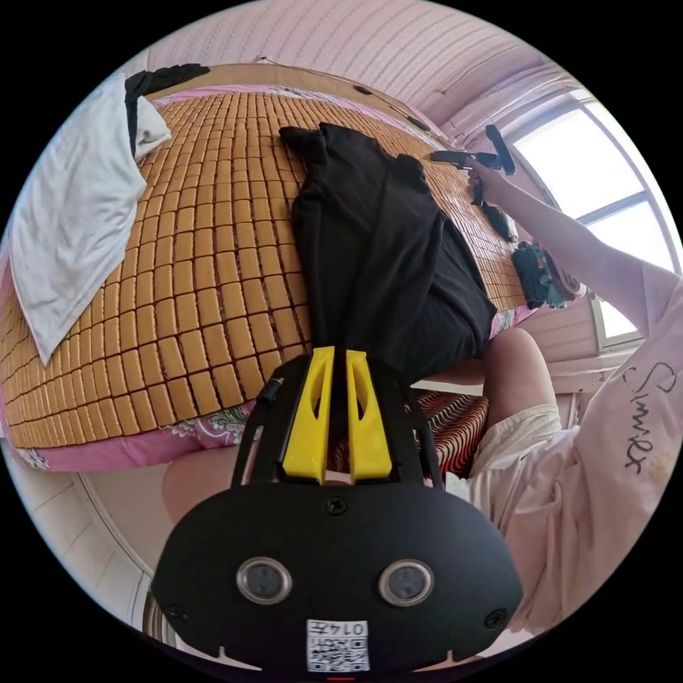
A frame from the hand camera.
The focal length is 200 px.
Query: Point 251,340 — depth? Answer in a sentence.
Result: The photo places point 251,340 at a depth of 0.207m.
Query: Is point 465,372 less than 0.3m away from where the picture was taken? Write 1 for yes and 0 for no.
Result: 0
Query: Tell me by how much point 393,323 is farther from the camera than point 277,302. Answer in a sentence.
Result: The depth of point 393,323 minus the depth of point 277,302 comes out to 0.066m.
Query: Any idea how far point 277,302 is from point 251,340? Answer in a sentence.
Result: The vector from point 277,302 to point 251,340 has a length of 0.054m.
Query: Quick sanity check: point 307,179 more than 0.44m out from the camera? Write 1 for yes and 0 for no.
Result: 0
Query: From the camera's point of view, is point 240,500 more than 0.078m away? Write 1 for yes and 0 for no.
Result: 0
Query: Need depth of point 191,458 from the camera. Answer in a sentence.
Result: Relative to the camera, point 191,458 sits at a depth of 0.167m.
